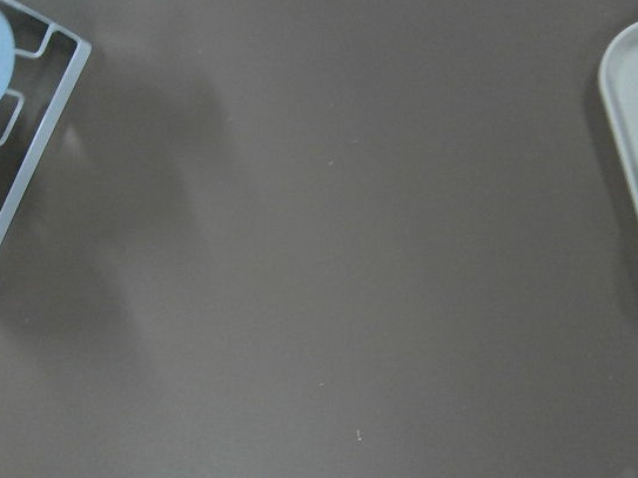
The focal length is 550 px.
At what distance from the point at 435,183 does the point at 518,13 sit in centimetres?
11.9

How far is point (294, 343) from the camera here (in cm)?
38.3

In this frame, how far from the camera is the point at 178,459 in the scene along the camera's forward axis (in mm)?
401

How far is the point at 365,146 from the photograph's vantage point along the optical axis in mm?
370

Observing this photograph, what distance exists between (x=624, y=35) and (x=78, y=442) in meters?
0.470

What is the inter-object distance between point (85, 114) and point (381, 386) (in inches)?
11.34

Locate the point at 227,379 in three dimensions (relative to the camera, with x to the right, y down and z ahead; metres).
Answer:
(-0.066, 0.102, 0.392)

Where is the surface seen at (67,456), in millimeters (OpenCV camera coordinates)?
(-192, 166, 415)

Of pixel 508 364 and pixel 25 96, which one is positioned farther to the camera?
pixel 25 96

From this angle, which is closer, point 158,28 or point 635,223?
point 635,223

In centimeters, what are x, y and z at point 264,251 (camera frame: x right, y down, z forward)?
(-3.8, 0.9, 38.4)

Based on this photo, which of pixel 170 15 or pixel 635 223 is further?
pixel 170 15

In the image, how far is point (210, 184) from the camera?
0.388 meters

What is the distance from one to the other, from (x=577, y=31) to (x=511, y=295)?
173 mm

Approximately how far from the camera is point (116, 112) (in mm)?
397

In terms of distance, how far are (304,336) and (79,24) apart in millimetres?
277

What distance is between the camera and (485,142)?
0.357 meters

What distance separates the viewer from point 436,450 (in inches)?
14.59

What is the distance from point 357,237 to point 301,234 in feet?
0.129

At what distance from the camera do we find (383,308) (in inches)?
14.65

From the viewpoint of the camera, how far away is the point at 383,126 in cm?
36.7
